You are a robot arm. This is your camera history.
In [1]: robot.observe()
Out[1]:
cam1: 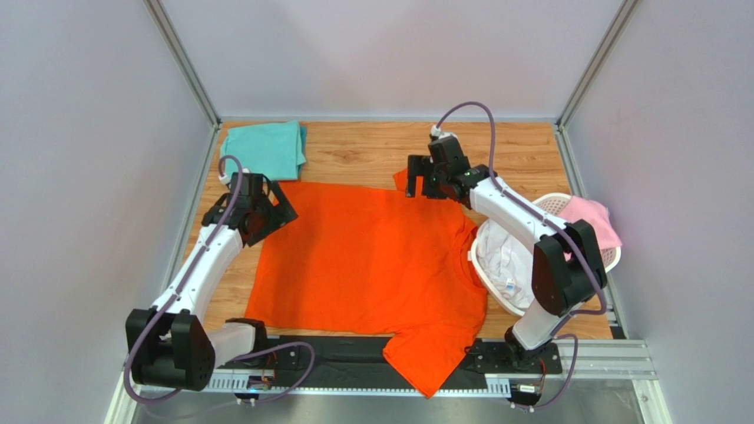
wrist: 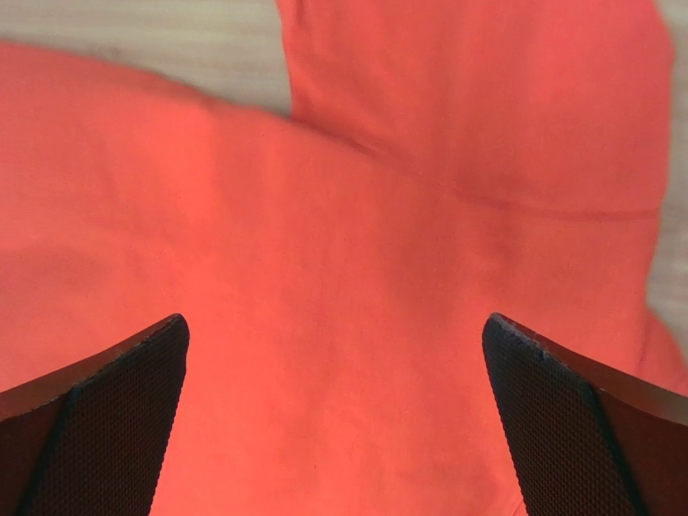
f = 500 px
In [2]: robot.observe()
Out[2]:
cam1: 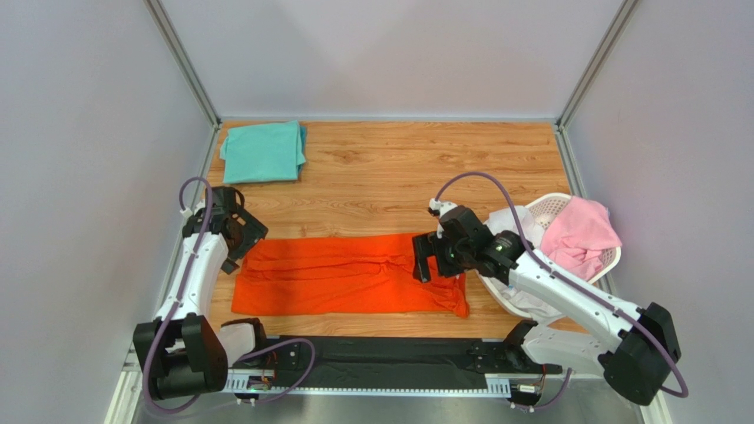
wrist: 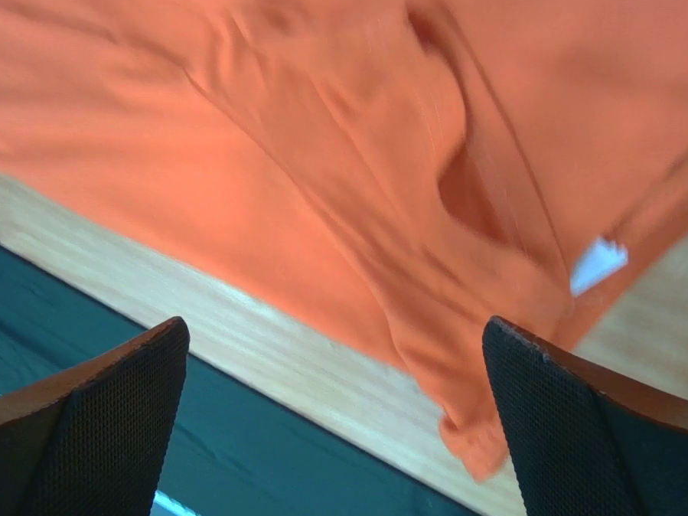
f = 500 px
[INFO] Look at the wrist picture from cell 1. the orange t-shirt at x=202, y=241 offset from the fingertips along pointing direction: 4.3in
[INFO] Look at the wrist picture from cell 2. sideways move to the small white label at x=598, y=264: 4.4in right
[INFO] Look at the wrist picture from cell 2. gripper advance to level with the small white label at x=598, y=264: 2.1in
